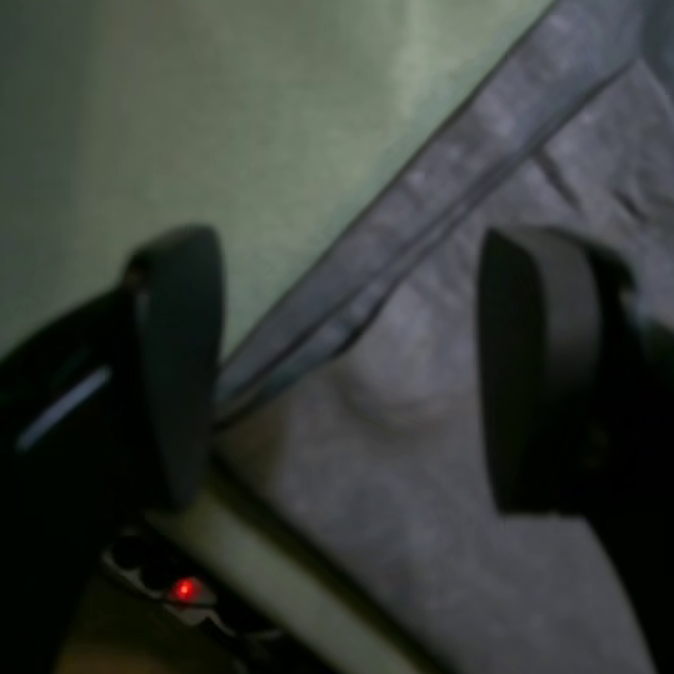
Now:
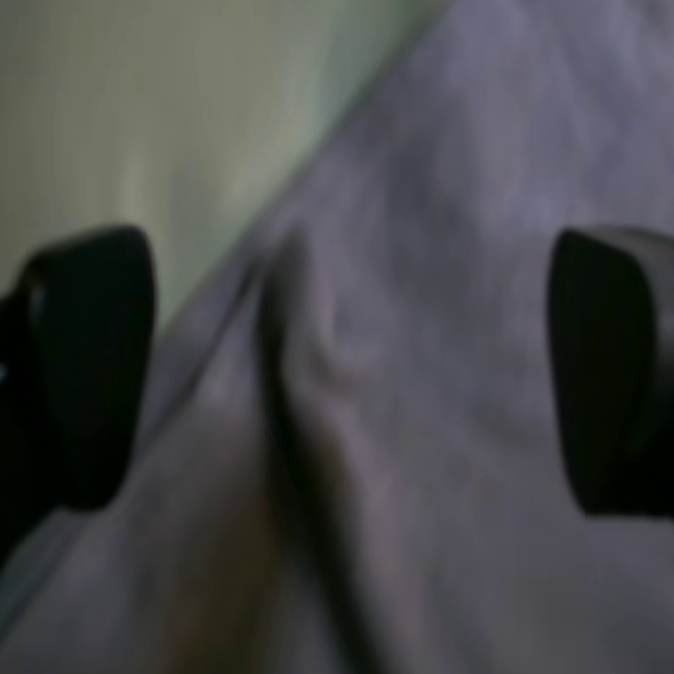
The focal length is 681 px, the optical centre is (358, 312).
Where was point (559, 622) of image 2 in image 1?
out of view
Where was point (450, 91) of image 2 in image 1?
out of view
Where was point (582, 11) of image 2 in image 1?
out of view
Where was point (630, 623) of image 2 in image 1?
out of view
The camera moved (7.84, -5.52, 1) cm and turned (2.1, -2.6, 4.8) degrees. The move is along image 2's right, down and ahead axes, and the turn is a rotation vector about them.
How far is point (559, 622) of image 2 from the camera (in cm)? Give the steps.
Same point in image 1: out of view, so can't triangulate
Depth by eye: about 18.6 cm
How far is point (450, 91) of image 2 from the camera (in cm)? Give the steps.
Same point in image 1: out of view, so can't triangulate
Depth by eye: about 19.5 cm
